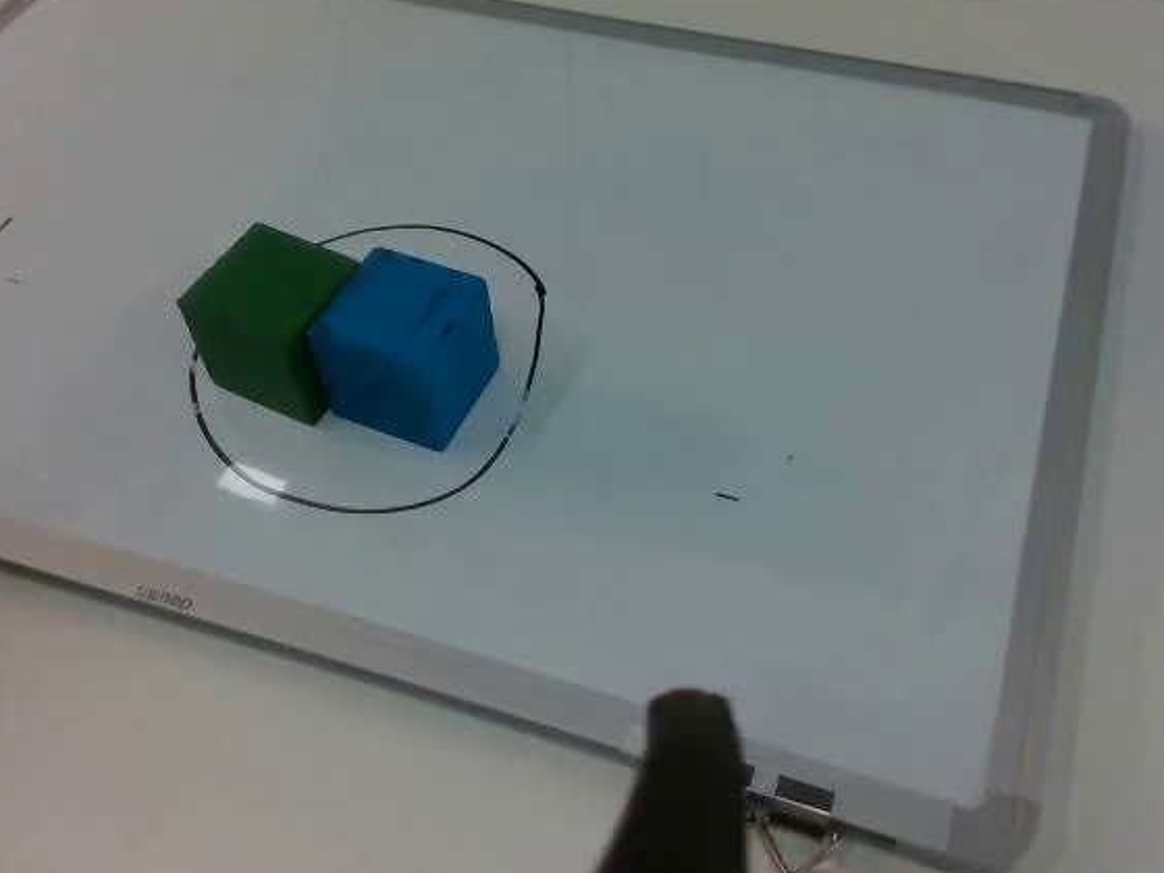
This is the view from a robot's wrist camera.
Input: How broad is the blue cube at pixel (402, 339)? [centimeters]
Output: about 7.2 cm
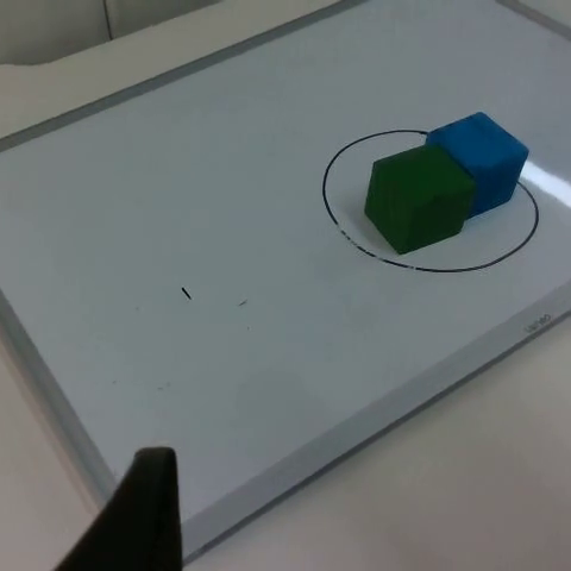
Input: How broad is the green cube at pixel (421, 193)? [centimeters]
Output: about 7.5 cm
